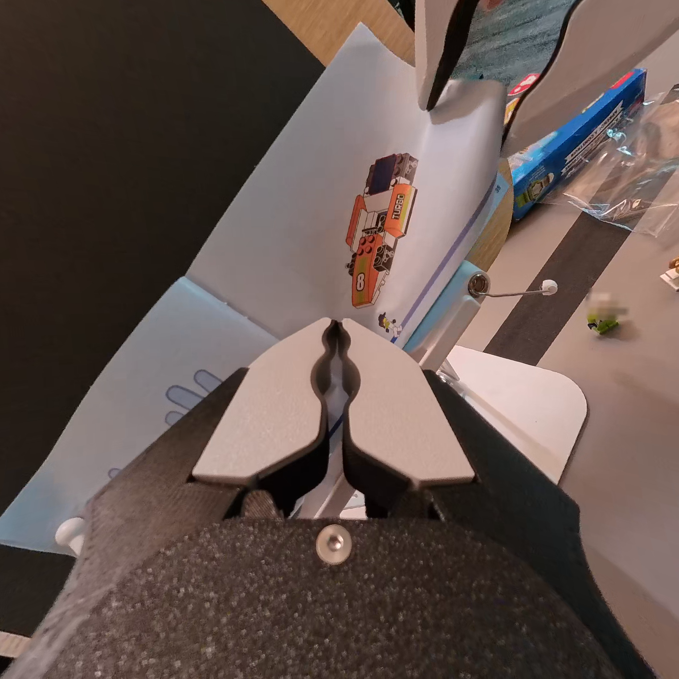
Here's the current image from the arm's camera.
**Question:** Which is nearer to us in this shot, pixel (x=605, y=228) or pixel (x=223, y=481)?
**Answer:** pixel (x=223, y=481)

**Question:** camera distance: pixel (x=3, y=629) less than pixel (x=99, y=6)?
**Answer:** No

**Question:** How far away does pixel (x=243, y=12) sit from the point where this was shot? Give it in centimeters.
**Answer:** 11.5

